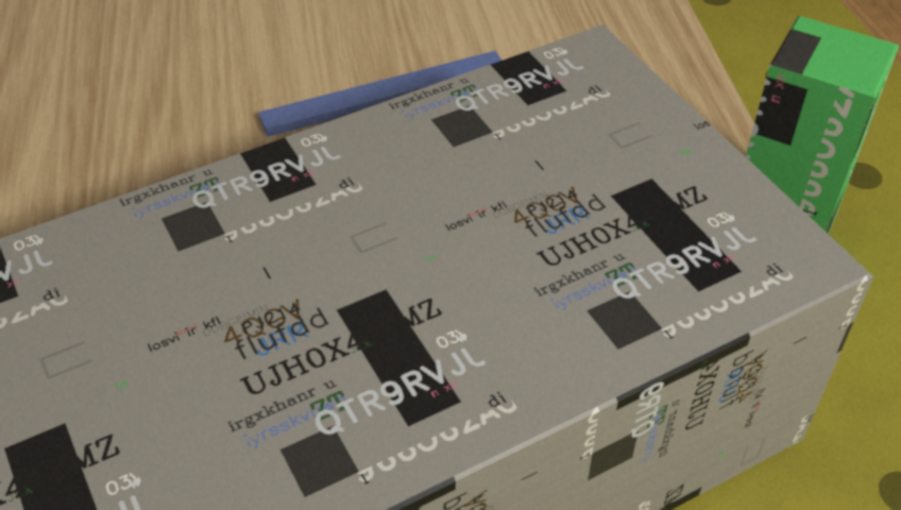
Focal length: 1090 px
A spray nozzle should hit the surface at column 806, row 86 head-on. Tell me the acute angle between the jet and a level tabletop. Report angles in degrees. 0
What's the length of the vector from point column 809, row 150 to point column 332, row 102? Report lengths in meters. 0.171
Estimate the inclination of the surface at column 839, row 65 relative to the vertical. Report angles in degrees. 90
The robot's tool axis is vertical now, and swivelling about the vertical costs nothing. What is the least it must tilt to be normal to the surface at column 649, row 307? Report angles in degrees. 0
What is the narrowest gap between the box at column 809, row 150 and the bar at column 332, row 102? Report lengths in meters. 0.103
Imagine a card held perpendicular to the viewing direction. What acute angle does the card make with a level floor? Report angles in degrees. 42
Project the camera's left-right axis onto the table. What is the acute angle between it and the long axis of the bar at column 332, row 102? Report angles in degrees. 22
